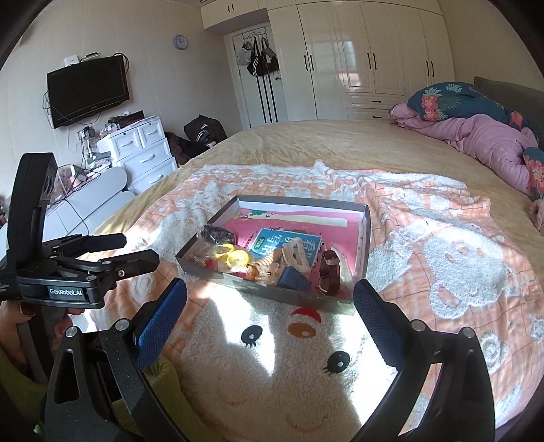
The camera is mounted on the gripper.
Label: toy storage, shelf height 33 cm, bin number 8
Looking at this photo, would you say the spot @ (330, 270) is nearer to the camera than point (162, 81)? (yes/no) Yes
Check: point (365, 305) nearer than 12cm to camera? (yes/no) Yes
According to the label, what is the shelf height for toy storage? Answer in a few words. 33 cm
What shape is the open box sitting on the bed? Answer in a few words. Rectangular
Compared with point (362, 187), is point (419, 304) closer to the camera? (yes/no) Yes
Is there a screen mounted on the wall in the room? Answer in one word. Yes
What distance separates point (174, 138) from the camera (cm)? 169
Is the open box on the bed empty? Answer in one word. No
